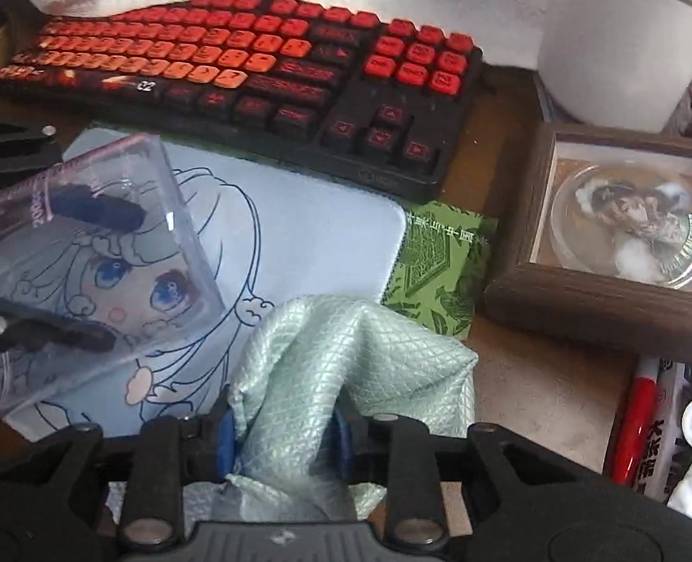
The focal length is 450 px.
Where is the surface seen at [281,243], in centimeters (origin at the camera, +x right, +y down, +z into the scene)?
(-3.0, -1.7, 21.2)

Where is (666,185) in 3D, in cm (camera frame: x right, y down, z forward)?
(15.4, -4.5, 17.6)

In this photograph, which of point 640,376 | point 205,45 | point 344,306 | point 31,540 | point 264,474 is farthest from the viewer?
point 205,45

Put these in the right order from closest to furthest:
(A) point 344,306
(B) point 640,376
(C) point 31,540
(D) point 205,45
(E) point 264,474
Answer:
(C) point 31,540
(E) point 264,474
(A) point 344,306
(B) point 640,376
(D) point 205,45

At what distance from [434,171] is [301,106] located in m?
0.071

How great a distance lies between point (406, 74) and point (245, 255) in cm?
12.8

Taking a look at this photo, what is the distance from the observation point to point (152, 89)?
0.707 feet

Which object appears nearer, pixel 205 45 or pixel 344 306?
pixel 344 306

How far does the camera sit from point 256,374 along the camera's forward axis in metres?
0.121

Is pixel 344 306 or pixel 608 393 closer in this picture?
pixel 344 306

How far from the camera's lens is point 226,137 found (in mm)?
218

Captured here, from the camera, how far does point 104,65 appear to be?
231mm

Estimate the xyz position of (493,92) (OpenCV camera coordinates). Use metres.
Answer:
(0.095, -0.117, 0.261)

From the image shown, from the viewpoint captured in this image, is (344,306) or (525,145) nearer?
(344,306)

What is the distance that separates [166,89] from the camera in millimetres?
214

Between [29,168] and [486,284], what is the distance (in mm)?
224

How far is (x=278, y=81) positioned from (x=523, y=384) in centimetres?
18.5

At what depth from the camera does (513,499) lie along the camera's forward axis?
0.210ft

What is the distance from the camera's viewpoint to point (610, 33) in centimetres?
15.0

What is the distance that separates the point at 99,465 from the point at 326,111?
0.189 metres

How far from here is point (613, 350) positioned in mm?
188

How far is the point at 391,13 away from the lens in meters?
0.265

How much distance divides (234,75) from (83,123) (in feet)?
0.357
